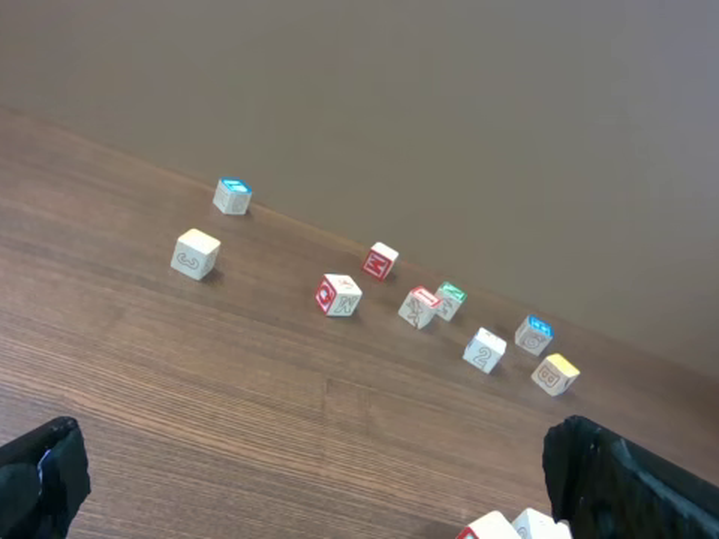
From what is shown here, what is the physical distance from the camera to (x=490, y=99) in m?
0.573

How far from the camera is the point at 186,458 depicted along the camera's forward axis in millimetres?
275

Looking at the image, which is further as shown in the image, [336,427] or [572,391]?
[572,391]

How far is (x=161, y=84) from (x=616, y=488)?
59.2cm

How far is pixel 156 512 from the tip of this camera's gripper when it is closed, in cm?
19.8

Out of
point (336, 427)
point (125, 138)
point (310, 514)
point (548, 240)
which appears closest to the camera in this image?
point (310, 514)

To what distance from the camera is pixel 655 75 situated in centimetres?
57.4

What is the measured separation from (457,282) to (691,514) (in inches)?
24.31

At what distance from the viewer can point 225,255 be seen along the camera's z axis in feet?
1.574

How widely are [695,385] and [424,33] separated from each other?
2.083ft

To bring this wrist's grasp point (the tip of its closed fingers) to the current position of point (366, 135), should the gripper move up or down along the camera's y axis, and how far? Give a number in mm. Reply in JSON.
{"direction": "up", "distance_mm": 194}

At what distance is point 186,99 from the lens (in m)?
0.554

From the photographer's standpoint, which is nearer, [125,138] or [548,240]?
[125,138]

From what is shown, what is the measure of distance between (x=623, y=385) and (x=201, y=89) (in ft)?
2.061

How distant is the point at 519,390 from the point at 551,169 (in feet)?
0.917

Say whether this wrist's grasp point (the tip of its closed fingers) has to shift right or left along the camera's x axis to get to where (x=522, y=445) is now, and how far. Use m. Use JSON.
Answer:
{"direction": "right", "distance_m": 0.148}

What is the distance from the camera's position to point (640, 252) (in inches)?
26.72

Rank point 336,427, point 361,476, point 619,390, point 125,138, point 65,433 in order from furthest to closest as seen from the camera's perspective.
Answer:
point 619,390, point 125,138, point 336,427, point 361,476, point 65,433

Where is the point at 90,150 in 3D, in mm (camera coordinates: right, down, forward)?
(-312, -138, 541)

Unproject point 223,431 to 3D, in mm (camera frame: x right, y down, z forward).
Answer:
(-86, 103, 302)

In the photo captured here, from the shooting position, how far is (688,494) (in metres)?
0.067

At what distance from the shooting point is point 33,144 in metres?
0.498

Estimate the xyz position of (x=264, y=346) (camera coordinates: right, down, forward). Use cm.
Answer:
(-7.7, 6.2, 38.9)

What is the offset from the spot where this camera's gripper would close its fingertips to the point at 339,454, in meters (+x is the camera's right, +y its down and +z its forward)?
(-0.006, 0.092, 0.235)

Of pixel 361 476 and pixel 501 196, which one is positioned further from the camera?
pixel 501 196

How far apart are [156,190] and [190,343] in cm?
24.9

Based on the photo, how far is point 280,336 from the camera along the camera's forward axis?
1.342 ft
